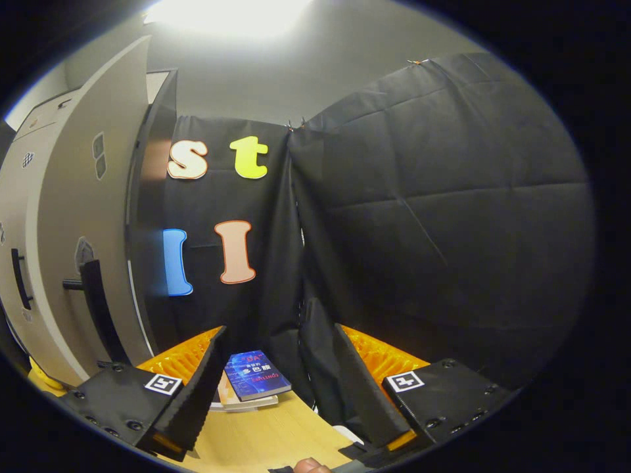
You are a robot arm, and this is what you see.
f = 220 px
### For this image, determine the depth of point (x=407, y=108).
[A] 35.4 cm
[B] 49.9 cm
B

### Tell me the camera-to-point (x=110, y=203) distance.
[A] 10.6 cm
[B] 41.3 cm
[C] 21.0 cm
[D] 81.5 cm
C

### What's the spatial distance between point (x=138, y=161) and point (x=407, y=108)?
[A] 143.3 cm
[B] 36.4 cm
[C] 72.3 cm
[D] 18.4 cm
C

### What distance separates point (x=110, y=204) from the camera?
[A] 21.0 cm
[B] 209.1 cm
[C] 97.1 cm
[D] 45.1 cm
A

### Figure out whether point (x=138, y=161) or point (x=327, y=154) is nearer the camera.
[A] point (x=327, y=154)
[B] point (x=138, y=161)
B

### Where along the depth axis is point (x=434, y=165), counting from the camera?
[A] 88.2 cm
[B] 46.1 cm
B

